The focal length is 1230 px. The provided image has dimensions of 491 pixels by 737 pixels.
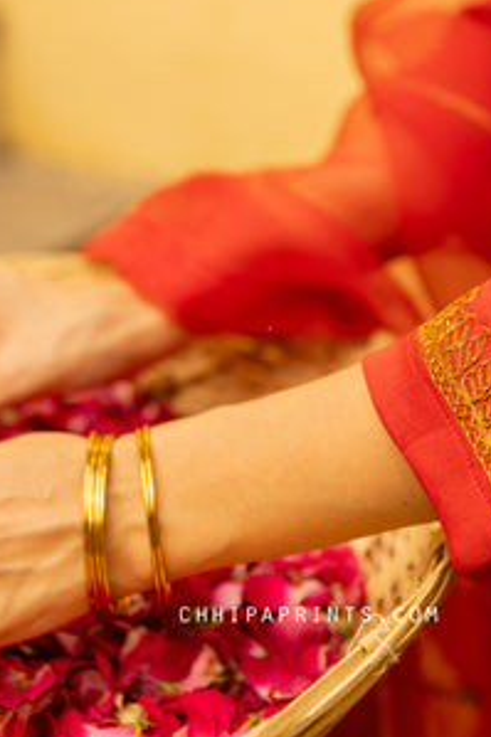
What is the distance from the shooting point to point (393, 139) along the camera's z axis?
74 centimetres

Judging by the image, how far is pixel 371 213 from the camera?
28.8 inches

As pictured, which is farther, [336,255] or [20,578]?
[336,255]

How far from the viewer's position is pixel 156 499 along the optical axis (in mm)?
498

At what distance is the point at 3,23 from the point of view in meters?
1.33

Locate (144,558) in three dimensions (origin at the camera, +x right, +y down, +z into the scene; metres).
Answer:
(-0.04, 0.07, 0.51)

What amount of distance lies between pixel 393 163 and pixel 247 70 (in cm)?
56

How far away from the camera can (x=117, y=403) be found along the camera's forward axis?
70 cm

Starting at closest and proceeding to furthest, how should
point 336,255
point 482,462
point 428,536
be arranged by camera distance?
point 482,462 < point 428,536 < point 336,255

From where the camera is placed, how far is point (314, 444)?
0.49m

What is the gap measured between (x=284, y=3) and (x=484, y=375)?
830 millimetres

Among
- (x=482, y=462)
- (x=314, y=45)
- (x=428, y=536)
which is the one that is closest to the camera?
(x=482, y=462)

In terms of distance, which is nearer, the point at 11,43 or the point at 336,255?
the point at 336,255

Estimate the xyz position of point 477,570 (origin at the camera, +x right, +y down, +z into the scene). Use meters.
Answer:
(0.09, 0.08, 0.48)

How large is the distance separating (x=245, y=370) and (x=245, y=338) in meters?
0.02

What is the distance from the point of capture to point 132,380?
2.35 ft

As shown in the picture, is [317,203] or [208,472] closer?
[208,472]

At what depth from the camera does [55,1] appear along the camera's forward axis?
1.30 metres

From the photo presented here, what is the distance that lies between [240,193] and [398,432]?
0.26 meters

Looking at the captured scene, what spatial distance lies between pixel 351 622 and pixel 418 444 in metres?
0.13

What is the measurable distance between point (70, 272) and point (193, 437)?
0.25 meters

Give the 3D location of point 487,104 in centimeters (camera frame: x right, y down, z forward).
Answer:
(15, -16, 73)

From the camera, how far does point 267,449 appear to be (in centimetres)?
49
